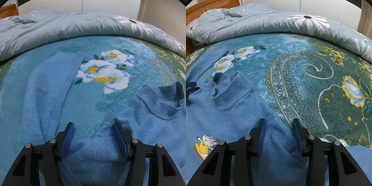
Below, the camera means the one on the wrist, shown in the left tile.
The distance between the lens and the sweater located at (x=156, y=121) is 12.0 cm.
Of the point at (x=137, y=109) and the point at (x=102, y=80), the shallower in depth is the point at (x=137, y=109).
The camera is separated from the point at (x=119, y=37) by 31.6 cm.
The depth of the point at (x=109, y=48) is 24.9 cm.
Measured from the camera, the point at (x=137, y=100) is 14.2 cm away.
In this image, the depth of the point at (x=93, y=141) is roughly 10.4 cm.
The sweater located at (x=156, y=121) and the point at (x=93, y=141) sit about 11.3 cm from each other.
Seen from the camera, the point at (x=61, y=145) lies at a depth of 6.8 cm.
